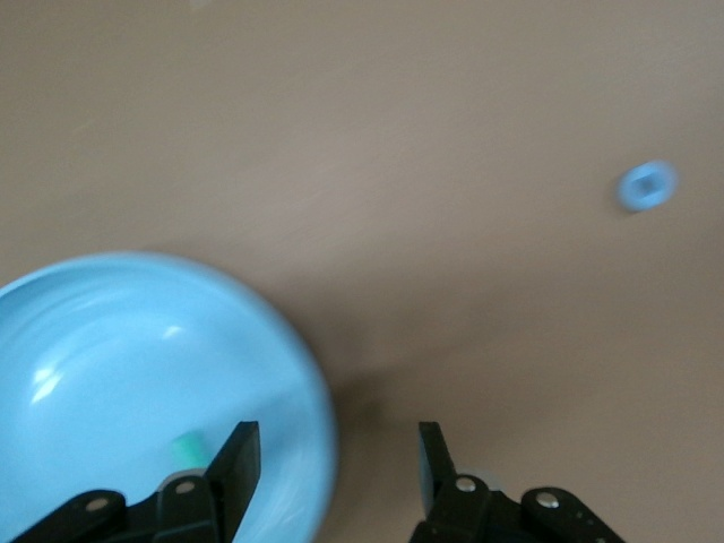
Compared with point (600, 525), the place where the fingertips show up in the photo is higher.
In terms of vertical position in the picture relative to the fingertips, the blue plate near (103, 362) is further up.
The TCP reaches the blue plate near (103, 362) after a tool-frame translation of 5.0 inches left, 0.5 inches up and 2.5 inches forward.
